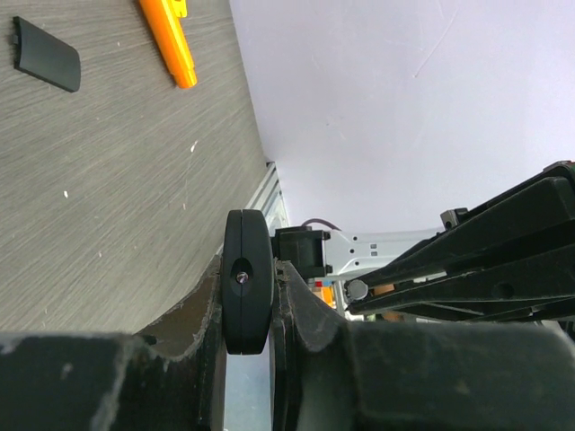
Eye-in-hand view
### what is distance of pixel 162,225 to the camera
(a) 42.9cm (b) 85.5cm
a

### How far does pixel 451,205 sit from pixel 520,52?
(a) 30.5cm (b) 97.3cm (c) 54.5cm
a

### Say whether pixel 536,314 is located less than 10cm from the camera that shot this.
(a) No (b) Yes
a

